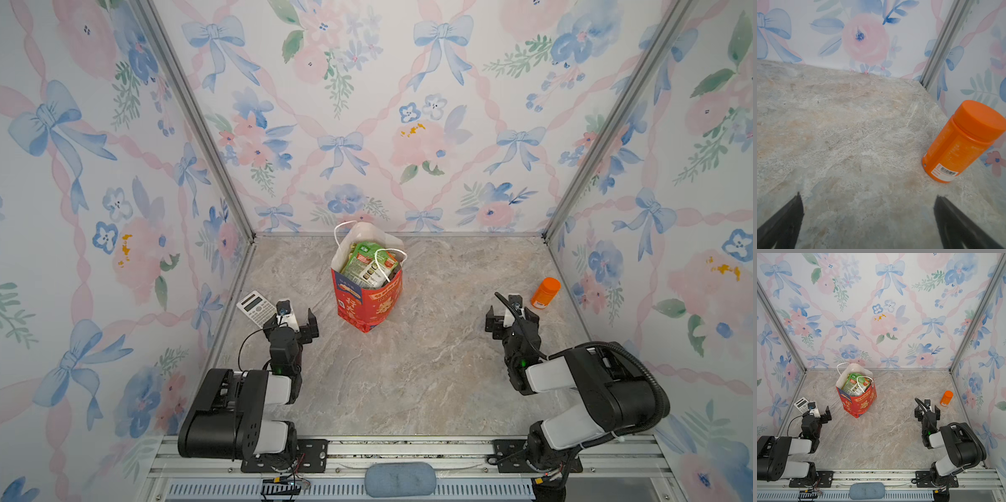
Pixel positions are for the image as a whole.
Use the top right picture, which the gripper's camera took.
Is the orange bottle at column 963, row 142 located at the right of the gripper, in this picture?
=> yes
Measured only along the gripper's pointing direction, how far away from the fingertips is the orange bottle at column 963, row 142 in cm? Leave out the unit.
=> 7.4
